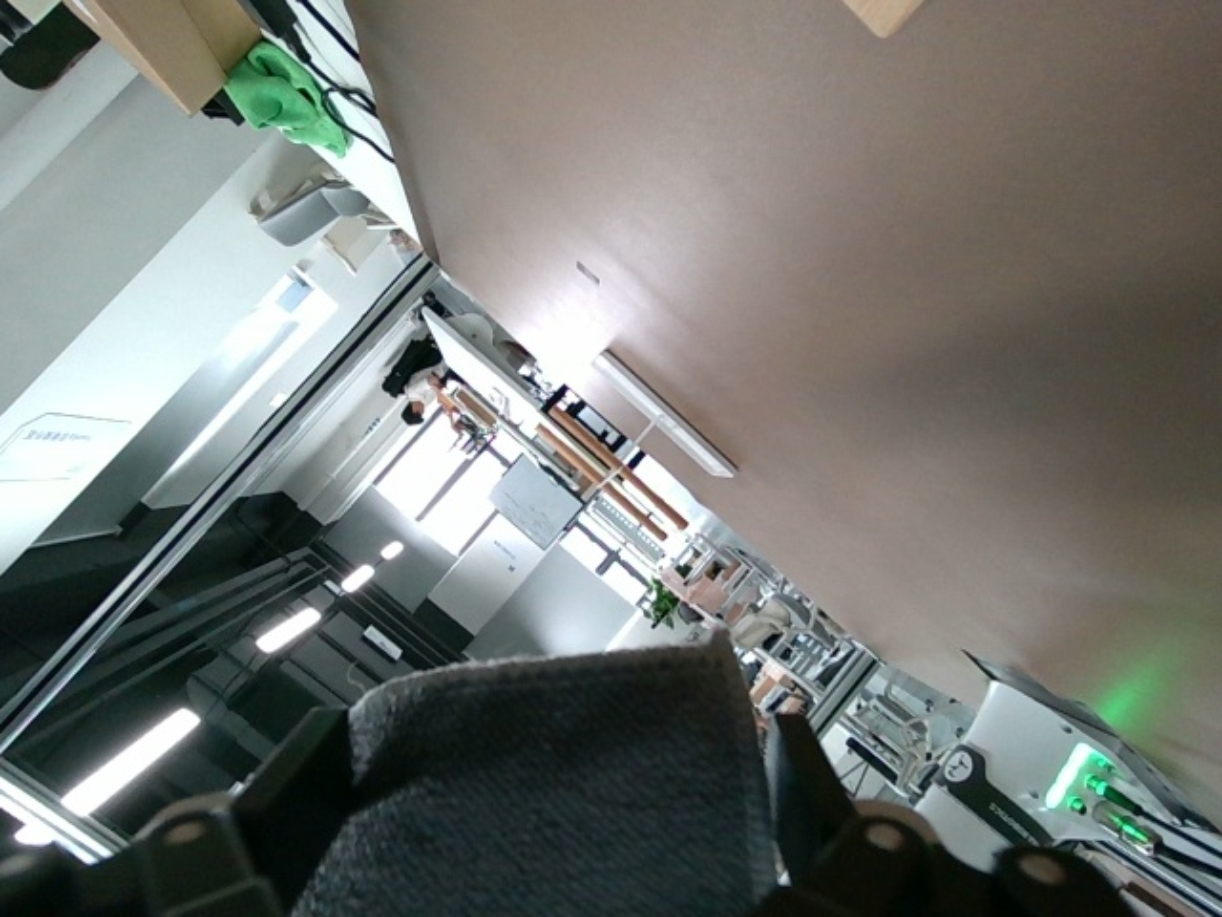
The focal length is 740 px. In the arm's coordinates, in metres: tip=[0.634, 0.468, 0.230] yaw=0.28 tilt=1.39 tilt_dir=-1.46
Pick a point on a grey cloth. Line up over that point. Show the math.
Grey cloth: pixel (587, 784)
Going straight down, the gripper lands at: (1154, 18)
Offset right in the picture ≈ 0.008 m, after correcting for the viewing angle (in raw pixels, the point is left of the landing spot)
Offset up in the picture ≈ 0.023 m, after correcting for the viewing angle (in raw pixels, the point is below the landing spot)
Picture right, in the arm's axes = (cos(yaw), sin(yaw)) = (cos(0.28), sin(0.28)) = (0.961, 0.276)
Picture up, in the arm's axes = (-sin(yaw), cos(yaw)) = (-0.276, 0.961)
Move = offset right * picture right + offset up * picture up = 0.008 * (0.961, 0.276) + 0.023 * (-0.276, 0.961) = (0.001, 0.024) m
Goal = tip + move = (0.634, 0.468) + (0.001, 0.024) = (0.635, 0.492) m
Length of the move = sqrt(0.001^2 + 0.024^2) = 0.024 m
Already lined up (within 0.02 m)? 0.024 >= 0.02, so no
